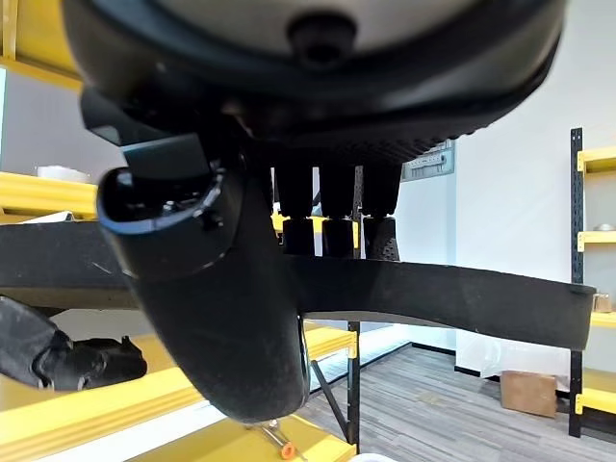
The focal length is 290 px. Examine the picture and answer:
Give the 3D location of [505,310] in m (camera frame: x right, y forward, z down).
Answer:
(0.062, 0.092, 0.022)

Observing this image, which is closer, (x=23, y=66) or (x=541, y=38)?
(x=541, y=38)

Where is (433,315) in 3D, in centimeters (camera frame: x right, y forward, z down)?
(3.9, 9.1, 2.4)

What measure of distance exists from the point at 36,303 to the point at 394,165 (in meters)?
0.150

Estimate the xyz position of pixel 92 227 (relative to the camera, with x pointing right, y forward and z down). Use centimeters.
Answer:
(-7.1, 9.7, -0.4)

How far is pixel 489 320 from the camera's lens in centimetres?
9.1

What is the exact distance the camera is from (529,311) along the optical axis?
9.2 cm

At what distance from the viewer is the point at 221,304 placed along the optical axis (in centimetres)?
6.7

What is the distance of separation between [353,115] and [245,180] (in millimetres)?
25

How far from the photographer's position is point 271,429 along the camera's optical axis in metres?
1.080

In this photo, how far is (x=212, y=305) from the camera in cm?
6.6

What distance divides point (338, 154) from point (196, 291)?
0.150ft

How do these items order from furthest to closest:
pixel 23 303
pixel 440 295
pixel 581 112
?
pixel 581 112, pixel 23 303, pixel 440 295

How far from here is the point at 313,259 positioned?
93 millimetres

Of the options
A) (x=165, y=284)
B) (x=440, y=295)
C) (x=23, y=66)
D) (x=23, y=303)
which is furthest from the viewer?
(x=23, y=66)

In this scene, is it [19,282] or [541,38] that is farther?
[19,282]

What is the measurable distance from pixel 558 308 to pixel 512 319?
16mm

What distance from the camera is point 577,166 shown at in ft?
4.300

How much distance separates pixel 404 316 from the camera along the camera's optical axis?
91 millimetres

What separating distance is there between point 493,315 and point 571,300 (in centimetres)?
2.7

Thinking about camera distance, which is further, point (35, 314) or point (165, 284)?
point (35, 314)

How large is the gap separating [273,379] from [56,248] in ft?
0.283

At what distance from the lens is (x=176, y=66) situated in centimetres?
4.5
